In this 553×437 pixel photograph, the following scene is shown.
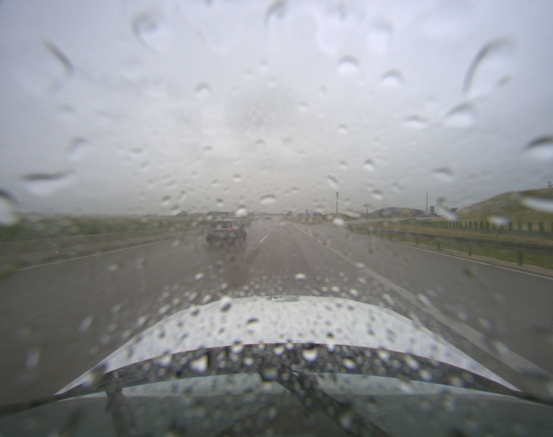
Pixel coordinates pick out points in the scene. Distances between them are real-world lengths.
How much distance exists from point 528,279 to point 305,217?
53.4 metres

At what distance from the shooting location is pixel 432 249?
10.5m

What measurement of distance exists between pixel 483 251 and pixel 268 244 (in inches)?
461

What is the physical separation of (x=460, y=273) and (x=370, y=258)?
258 centimetres

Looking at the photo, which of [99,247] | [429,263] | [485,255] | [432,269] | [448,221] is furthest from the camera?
[448,221]

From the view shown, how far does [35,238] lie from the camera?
8.42 metres

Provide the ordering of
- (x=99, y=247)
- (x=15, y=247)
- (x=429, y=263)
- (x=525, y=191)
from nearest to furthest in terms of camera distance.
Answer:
(x=429, y=263)
(x=15, y=247)
(x=99, y=247)
(x=525, y=191)

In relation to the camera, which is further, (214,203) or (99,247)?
(99,247)

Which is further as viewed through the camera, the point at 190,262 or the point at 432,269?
the point at 190,262

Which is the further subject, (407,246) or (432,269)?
(407,246)

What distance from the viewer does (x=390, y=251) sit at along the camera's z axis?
9.50 metres

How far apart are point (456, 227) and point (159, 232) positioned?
27.4 metres

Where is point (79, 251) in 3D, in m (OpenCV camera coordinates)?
(-9.44, 1.58, 9.73)

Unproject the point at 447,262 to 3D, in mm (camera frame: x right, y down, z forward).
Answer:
(5615, 1505, 6954)

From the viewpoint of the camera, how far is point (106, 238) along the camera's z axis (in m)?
11.5

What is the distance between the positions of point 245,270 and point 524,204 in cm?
7872

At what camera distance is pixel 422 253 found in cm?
894

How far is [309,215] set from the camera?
192 feet

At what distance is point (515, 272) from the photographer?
18.8ft

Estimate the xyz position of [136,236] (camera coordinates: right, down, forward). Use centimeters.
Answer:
(-961, 124, 1378)

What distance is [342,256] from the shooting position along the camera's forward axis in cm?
804

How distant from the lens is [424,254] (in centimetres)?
886

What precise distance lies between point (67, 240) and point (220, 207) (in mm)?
6993
